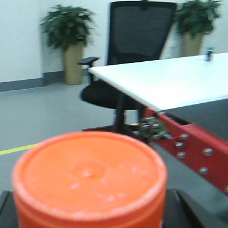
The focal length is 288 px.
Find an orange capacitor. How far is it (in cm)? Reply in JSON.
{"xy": [89, 197], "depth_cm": 7.7}
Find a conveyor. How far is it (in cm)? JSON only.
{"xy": [216, 145], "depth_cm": 71.9}
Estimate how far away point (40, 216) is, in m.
0.074
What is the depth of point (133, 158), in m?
0.090
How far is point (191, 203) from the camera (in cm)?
12.2
